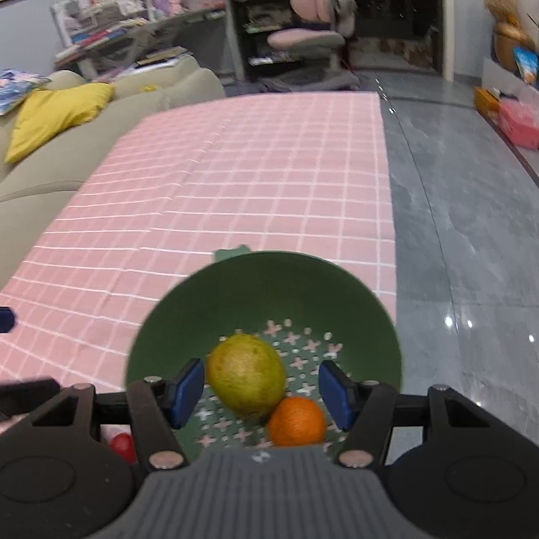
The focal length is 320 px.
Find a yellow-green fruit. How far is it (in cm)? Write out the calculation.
Pixel: (246, 374)
Edge pixels: (222, 341), (273, 408)
Size in pixels = √((273 − 222)² + (408 − 341)²) = 84 px
Actual size ≈ 6.5 cm
Depth = focal length × actual size / size in pixels = 320 × 6.5 / 84 = 24.8 cm
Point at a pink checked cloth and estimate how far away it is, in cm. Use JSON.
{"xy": [291, 172], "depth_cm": 49.1}
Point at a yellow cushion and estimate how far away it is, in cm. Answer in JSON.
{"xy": [47, 113], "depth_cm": 95.8}
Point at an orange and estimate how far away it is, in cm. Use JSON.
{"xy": [296, 422], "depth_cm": 21.8}
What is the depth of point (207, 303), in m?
0.285
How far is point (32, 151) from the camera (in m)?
0.947
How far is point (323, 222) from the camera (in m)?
0.403
